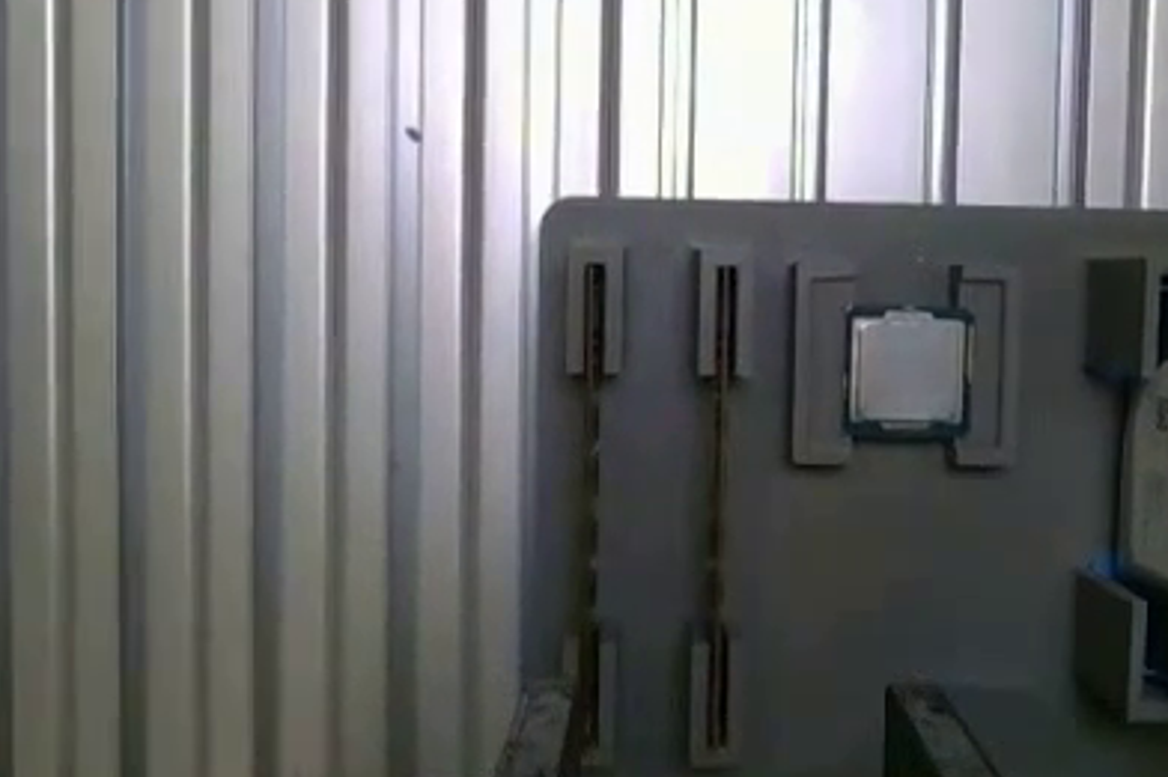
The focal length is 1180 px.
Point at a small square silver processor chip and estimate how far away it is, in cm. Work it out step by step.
Position in the image: (907, 364)
Edge pixels: (908, 308), (908, 439)
Apparent span = 439 - 308 = 131 px
Real span ~ 3.7 cm
Depth = focal length * real span / apparent span = 1180 * 3.7 / 131 = 33.3 cm
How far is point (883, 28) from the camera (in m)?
0.35
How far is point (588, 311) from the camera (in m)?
0.32
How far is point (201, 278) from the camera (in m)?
0.34
